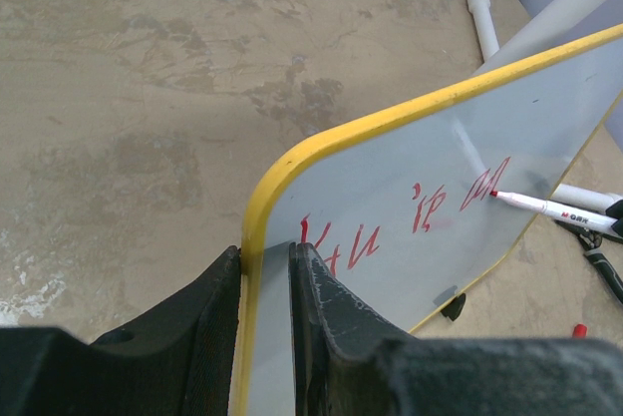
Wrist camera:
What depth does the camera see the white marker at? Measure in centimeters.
I'd estimate 26.6 cm.
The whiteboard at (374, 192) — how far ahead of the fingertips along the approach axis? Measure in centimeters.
Still 2.5 cm.
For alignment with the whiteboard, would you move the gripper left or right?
Easy: right.
